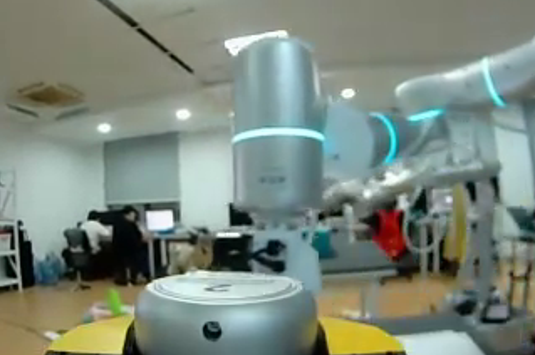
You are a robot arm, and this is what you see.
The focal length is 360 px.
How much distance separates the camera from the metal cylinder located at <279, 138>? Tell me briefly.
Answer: The metal cylinder located at <279, 138> lies at roughly 340 millimetres from the camera.
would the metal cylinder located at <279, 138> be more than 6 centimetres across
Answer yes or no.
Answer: Yes
